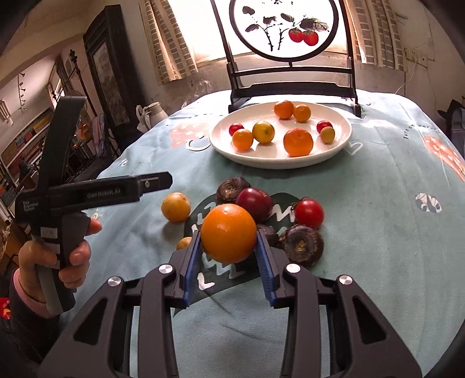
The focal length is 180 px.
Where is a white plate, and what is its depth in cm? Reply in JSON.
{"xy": [278, 161], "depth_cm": 20.5}
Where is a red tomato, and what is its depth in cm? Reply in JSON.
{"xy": [308, 212], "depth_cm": 15.7}
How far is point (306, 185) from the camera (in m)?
0.21
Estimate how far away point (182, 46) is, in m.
0.87
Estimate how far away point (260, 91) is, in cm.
46.0
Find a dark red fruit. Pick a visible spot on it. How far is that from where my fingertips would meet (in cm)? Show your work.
Where the fingertips would meet: pixel (231, 239), depth ≈ 12.9 cm
Dark red fruit: pixel (254, 202), depth ≈ 17.5 cm
Forward = object depth − fingertip depth = 17.5 − 12.9 = 4.6 cm
Right of the fingertips ≈ 2.3 cm
Down from the fingertips ≈ -2.4 cm
Distance = √(forward² + right² + down²) = √(4.6² + 2.3² + (-2.4)²) = 5.7 cm
